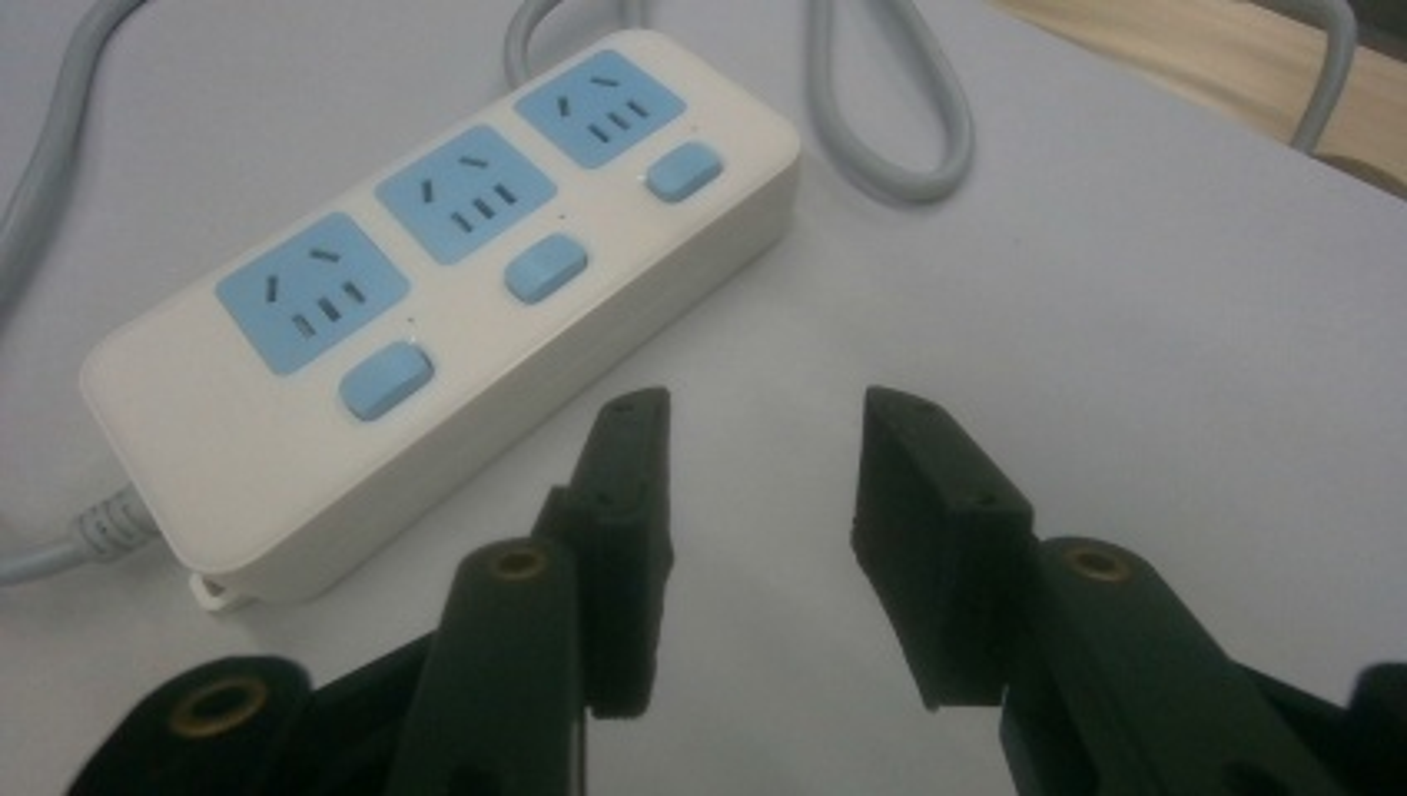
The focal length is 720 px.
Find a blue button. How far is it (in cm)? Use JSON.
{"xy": [393, 373], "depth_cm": 15.0}
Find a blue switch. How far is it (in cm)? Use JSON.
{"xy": [685, 170], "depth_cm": 17.4}
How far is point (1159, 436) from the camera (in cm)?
17.5
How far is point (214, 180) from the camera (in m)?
0.22
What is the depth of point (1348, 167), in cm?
23.4
